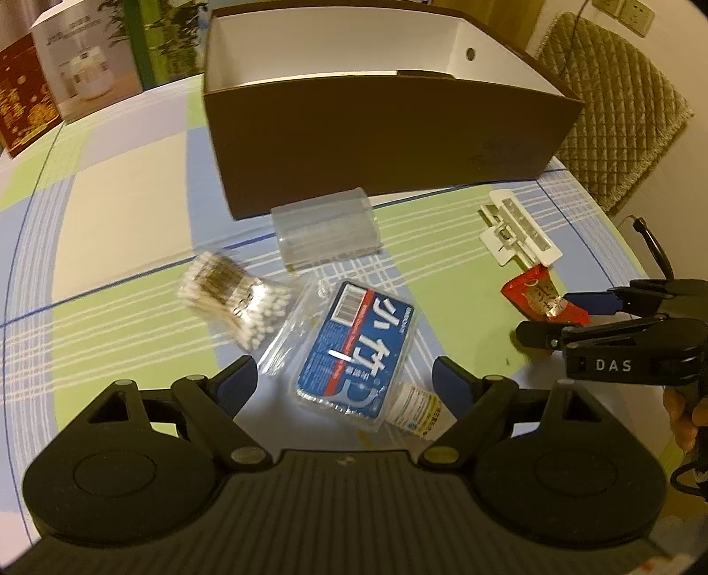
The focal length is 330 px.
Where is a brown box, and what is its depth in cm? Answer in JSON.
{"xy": [384, 96], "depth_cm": 18.9}
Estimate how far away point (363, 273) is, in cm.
24.7
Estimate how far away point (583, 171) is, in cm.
63.5
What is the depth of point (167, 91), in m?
0.35
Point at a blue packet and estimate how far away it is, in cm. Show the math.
Position in the image: (357, 352)
Edges: (316, 334), (397, 370)
Span in pixels = √((397 − 316)² + (370 − 334)²) = 89 px
Actual span ≈ 5.1 cm
Distance = focal length × actual span ÷ span in pixels = 330 × 5.1 ÷ 89 = 18.9 cm
